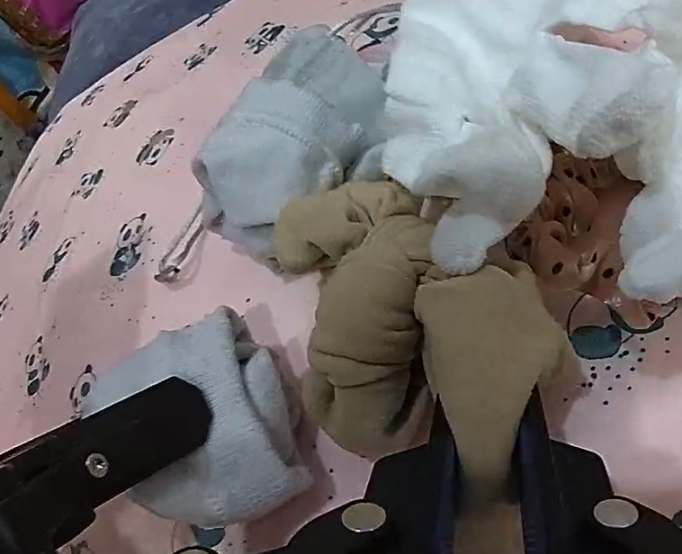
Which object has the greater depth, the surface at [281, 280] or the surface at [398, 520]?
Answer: surface at [281, 280]
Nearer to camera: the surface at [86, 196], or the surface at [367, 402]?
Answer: surface at [367, 402]
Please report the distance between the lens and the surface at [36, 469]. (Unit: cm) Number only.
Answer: 9.5
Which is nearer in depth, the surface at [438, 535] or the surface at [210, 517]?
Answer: surface at [438, 535]
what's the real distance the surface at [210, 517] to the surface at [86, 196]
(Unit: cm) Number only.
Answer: 27.1
